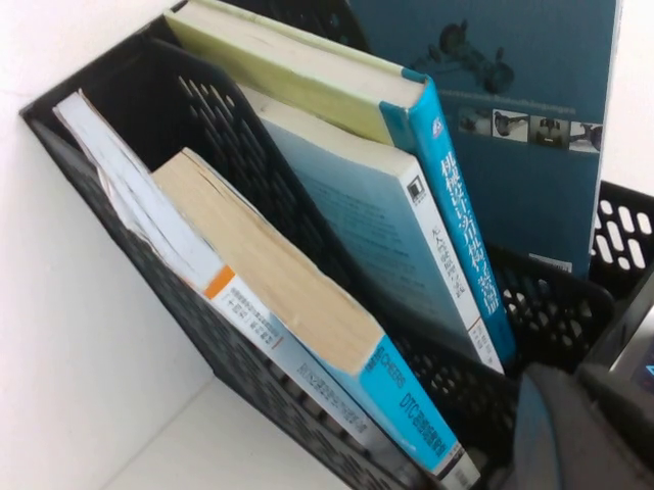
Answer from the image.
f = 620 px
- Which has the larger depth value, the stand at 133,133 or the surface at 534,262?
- It would be the surface at 534,262.
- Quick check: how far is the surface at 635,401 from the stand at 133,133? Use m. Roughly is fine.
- Roughly 0.33 m in a straight line.
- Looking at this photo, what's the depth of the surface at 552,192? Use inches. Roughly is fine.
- Estimated at 16 in.
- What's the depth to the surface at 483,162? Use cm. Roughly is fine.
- Around 43 cm.
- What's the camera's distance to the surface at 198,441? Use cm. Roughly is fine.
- It's 53 cm away.
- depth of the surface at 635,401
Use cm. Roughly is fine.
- About 9 cm.
